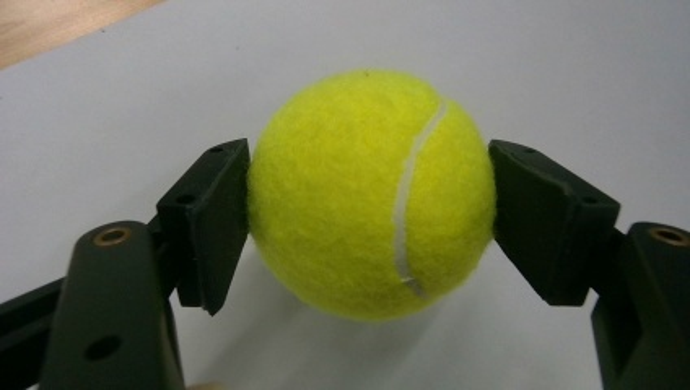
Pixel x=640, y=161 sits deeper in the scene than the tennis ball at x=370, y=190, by 104 millimetres.
